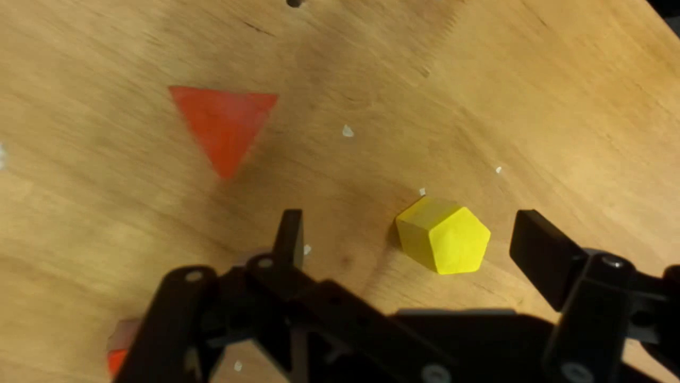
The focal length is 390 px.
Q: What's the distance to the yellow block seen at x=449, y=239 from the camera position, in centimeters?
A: 21.5
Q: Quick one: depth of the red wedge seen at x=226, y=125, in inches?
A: 8.2
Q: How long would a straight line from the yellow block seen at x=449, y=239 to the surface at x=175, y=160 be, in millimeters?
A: 153
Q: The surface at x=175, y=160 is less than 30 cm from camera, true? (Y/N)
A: Y
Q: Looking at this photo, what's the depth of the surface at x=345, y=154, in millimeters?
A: 231
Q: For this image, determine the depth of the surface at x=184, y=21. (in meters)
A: 0.202
